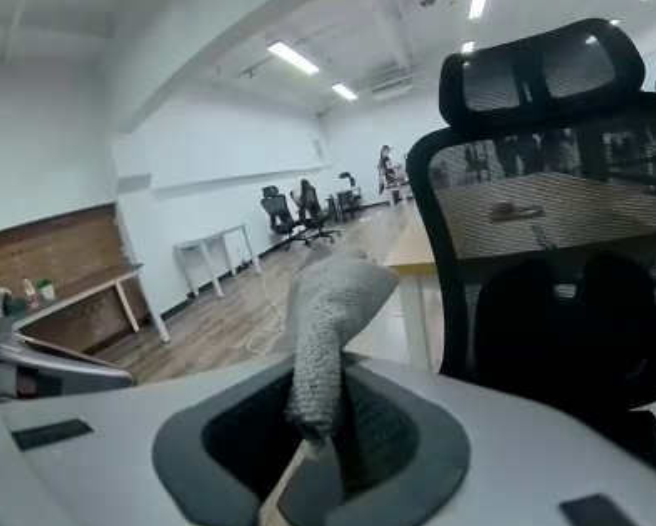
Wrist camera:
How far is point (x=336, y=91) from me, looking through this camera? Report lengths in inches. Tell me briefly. From where the picture was taken, point (x=336, y=91) is about 181.2in away.
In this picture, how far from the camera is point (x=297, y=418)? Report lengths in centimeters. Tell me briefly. The camera is separated from point (x=297, y=418) by 8.6cm.
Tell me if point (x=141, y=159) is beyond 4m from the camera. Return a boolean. false
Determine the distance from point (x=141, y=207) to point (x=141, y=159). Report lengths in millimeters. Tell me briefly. From point (x=141, y=207) to point (x=141, y=159) it is 539mm.
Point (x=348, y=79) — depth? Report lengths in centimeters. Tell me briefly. The estimated depth of point (x=348, y=79) from the camera is 477.1cm.
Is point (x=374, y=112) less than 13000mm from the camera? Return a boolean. true
